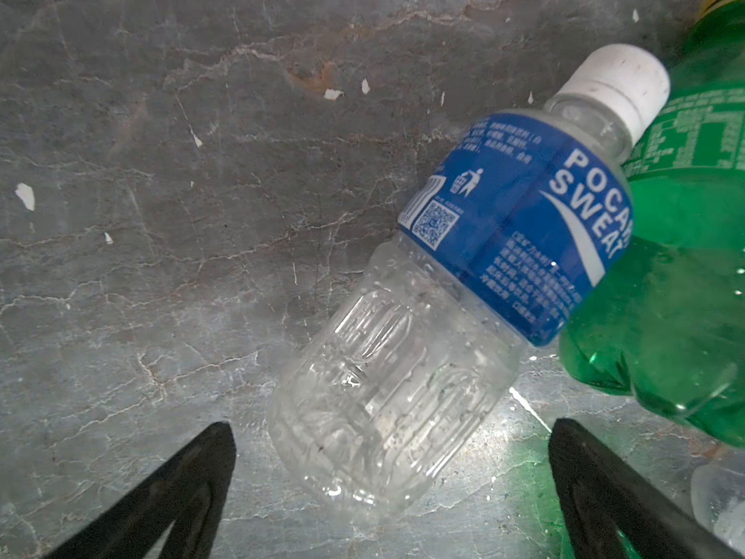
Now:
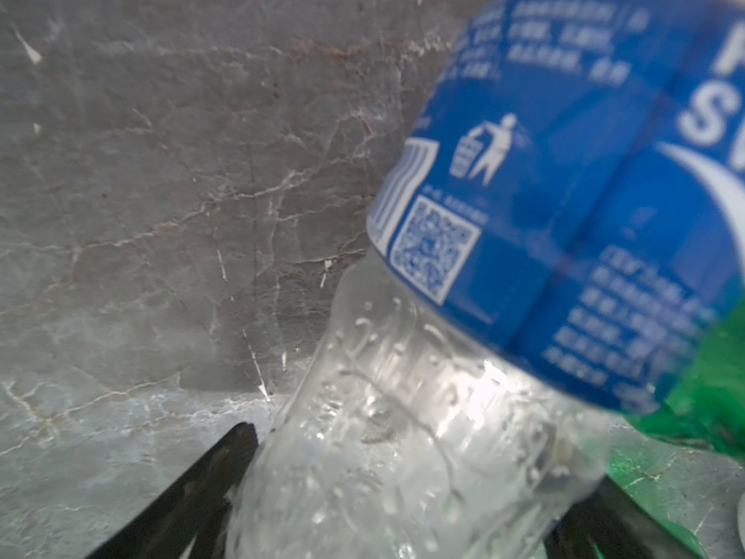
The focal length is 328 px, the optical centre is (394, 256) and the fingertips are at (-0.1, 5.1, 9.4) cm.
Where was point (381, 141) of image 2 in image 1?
[403, 193]
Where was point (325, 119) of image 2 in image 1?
[368, 180]
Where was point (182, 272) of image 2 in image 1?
[268, 278]
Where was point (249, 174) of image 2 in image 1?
[318, 214]
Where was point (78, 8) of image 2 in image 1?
[228, 116]
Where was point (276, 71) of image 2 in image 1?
[339, 151]
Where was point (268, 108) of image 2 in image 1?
[333, 173]
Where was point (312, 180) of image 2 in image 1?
[358, 217]
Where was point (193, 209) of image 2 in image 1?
[280, 235]
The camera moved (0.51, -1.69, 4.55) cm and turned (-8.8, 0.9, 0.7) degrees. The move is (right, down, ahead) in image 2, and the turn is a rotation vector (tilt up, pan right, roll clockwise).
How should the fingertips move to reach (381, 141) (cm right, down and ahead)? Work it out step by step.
Same point in image 1: (403, 193)
Lens distortion: small
Corrected for the turn = (403, 193) rotated by (8.8, -0.9, -0.7) degrees = (397, 139)
Parallax in x = 397 - 381 = 16 px
Pixels from centre = 397 - 394 = 3 px
Depth = (focal length * move right - pixels from centre * move ahead) / parallax = (328 * 0.51 - 3 * 4.55) / 16 = (167.28 - 13.65) / 16 = 153.63 / 16 = 9.6 cm
Right of the camera ≈ -0.4 cm
Down from the camera ≈ -3.1 cm
From the fingertips = (right, down, depth) - fingertips = (-0.4, -3.1, 9.6) - (-0.1, 5.1, 9.4) = (-0.3, -8.2, 0.2) cm
Between the fingers? no
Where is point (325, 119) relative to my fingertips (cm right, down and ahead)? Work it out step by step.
Same point in image 1: (368, 180)
Lens distortion: small
Corrected for the turn = (368, 180) rotated by (8.8, -0.9, -0.7) degrees = (360, 125)
Parallax in x = 360 - 325 = 35 px
Pixels from centre = 360 - 394 = -34 px
Depth = (focal length * move right - pixels from centre * move ahead) / parallax = (328 * 0.51 - (-34) * 4.55) / 35 = (167.28 - (-154.7)) / 35 = 321.98 / 35 = 9.2 cm
Right of the camera ≈ -1.9 cm
Down from the camera ≈ -3.6 cm
From the fingertips = (right, down, depth) - fingertips = (-1.9, -3.6, 9.2) - (-0.1, 5.1, 9.4) = (-1.8, -8.7, -0.2) cm
Between the fingers? no
